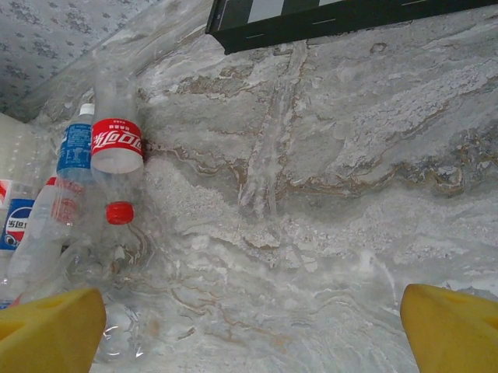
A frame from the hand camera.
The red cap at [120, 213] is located 29.7 cm from the end effector's fingertips.
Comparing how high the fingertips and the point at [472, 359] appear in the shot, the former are higher.
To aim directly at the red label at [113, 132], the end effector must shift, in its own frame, down.
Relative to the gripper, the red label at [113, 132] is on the left.
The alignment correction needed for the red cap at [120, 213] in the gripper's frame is 15.0 cm to the left and 10.5 cm down.
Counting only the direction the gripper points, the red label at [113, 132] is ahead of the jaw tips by 29.8 cm.
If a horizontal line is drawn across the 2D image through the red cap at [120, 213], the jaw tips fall below it.
